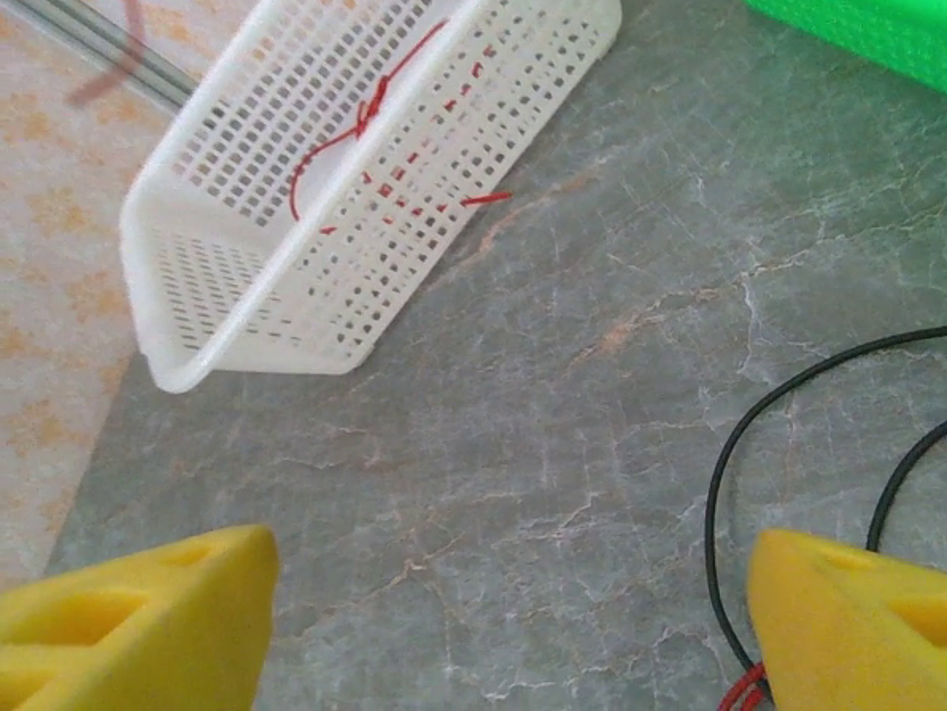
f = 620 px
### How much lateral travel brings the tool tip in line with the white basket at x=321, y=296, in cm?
Should be 9.9 centimetres to the left.

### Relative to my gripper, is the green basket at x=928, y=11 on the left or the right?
Easy: right.

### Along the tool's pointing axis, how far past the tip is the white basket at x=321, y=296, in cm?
Something like 22.6 centimetres.

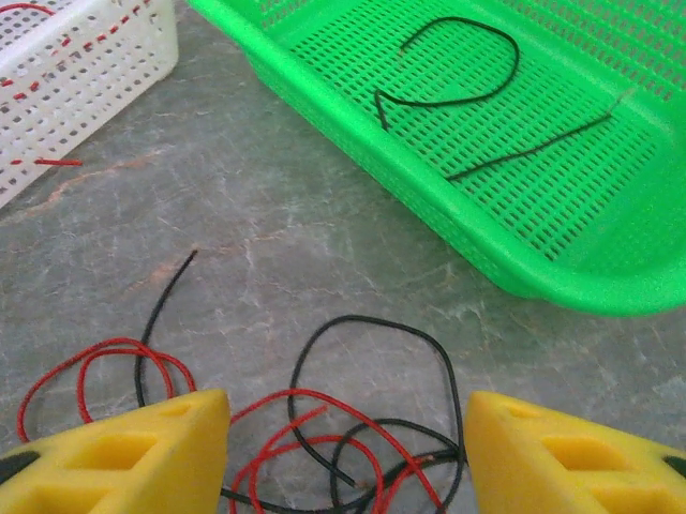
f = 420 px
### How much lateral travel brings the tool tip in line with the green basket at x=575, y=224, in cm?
Should be 15.8 centimetres to the right.

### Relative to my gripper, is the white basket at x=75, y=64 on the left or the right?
Easy: left.

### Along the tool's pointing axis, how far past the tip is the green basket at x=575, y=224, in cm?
Something like 20.1 centimetres.

